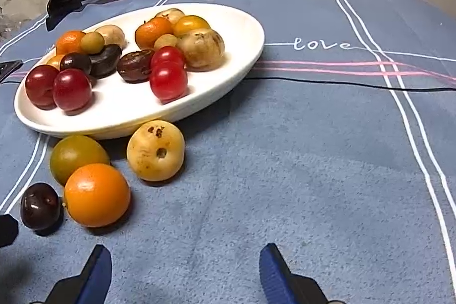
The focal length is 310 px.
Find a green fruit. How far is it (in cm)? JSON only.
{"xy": [74, 152], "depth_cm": 18.7}
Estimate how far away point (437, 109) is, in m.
0.187
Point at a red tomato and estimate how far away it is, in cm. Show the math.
Location: (167, 78)
Edges: (150, 84), (187, 79)
Apparent span = sqrt((187 - 150)**2 + (84 - 79)**2) = 37 px
Actual span ~ 3.0 cm
Distance = focal length * actual span / apparent span = 310 * 3.0 / 37 = 25.1 cm
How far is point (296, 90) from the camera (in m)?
0.235
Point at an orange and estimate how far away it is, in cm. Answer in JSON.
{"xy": [96, 190], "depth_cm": 16.1}
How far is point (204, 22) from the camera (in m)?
0.288
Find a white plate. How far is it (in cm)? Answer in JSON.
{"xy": [121, 105], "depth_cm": 25.9}
